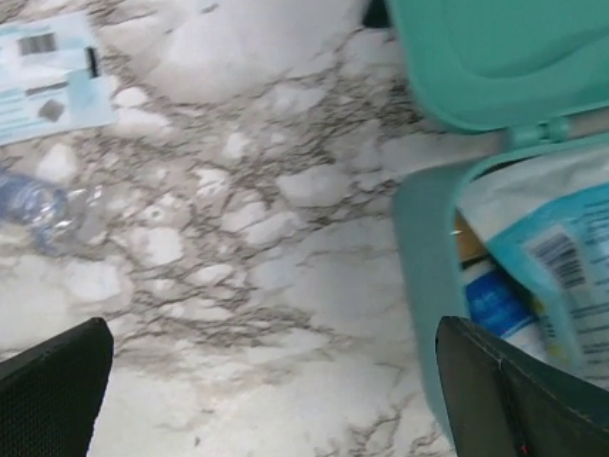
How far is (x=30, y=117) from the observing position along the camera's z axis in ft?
0.981

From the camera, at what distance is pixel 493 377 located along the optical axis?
107 millimetres

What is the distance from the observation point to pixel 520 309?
0.903 feet

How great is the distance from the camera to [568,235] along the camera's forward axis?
237mm

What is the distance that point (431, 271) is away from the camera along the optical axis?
0.231 metres

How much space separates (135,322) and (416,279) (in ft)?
0.520

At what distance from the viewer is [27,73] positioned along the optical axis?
297mm

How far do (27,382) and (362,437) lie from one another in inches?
10.20

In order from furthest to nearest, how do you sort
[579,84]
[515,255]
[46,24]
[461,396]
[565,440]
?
[46,24] → [515,255] → [579,84] → [461,396] → [565,440]

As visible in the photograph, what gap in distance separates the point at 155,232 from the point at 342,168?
109 millimetres

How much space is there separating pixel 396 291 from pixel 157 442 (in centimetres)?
16.6

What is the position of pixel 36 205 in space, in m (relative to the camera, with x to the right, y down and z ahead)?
(-0.145, -0.012, 0.300)

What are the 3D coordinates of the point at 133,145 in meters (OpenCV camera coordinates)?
(-0.093, -0.045, 0.305)

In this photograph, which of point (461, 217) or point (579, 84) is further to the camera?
point (461, 217)

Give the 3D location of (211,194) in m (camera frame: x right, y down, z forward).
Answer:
(-0.051, -0.018, 0.309)

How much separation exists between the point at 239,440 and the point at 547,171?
22.2 cm

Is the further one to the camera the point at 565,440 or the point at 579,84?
the point at 579,84

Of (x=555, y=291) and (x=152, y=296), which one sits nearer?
(x=555, y=291)

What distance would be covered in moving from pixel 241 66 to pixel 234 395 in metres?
0.184

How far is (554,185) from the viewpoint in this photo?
0.244m

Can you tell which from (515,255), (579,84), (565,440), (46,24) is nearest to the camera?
(565,440)

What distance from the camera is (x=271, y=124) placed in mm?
307

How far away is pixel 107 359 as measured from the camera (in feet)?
0.476
